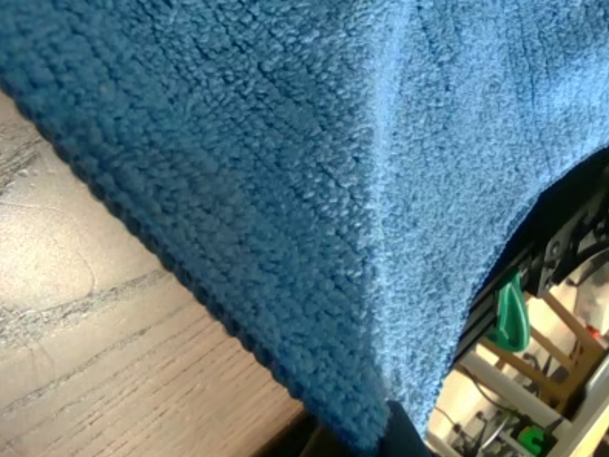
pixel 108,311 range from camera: 15.5 centimeters.
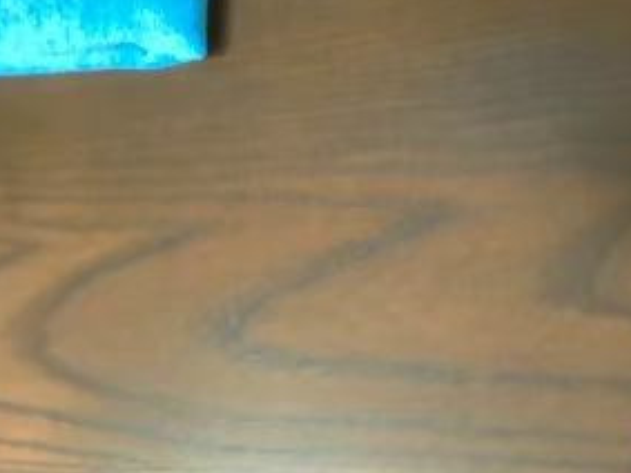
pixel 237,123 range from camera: 31.9 centimeters.
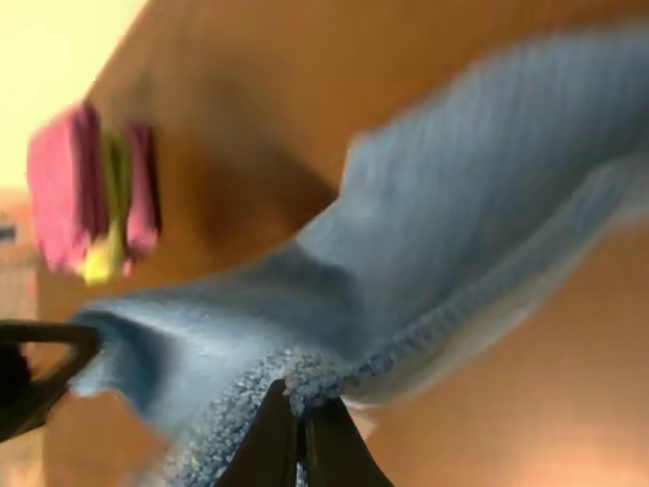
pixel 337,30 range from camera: 31.5 centimeters.
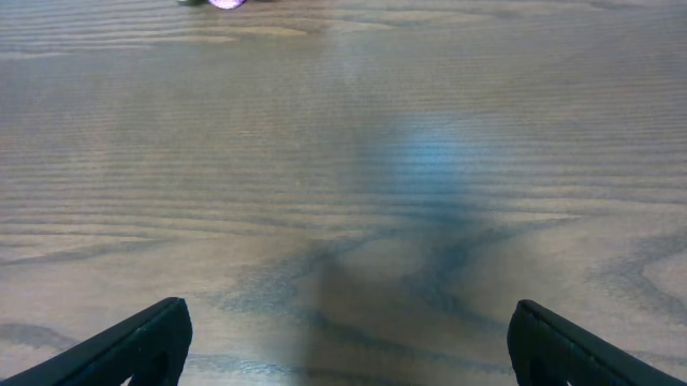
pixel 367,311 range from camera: 19.2 centimeters.
